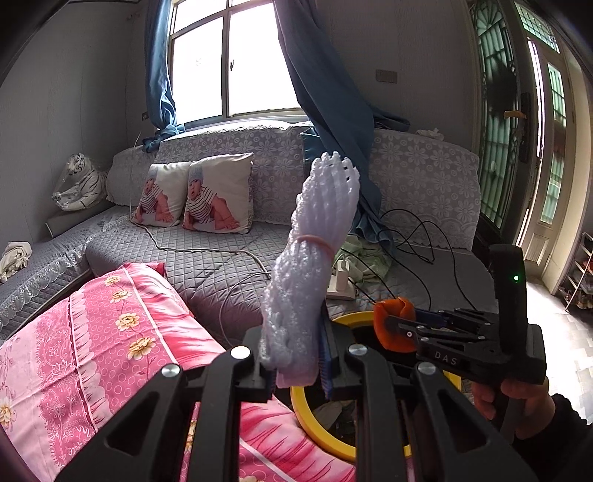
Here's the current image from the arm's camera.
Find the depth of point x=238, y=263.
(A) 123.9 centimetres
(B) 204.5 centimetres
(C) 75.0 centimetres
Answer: C
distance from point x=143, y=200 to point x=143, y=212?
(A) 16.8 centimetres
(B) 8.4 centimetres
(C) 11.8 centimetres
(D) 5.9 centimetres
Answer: B
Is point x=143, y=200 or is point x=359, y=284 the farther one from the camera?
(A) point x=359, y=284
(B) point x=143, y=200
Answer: B
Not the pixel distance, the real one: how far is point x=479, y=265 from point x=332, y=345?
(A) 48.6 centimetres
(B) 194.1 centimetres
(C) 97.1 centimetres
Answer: C
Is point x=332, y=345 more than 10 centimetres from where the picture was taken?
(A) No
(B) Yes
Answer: A
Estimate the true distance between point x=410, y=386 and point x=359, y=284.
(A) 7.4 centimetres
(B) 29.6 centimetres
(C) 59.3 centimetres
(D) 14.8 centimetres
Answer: C
